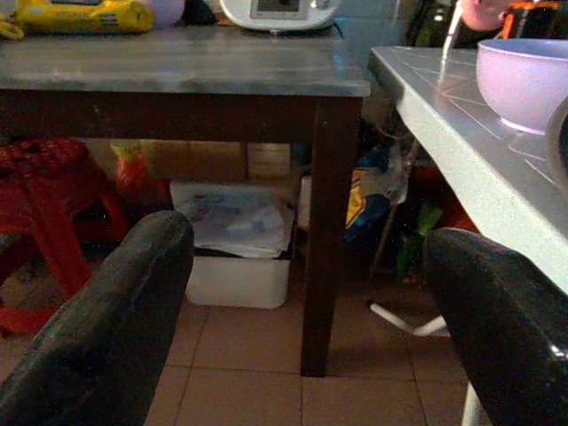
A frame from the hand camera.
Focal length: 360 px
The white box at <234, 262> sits 92.2 cm from the camera.
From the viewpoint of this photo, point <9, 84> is 46.6 cm away.
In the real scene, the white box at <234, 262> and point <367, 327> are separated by 41.1 cm, point to point.
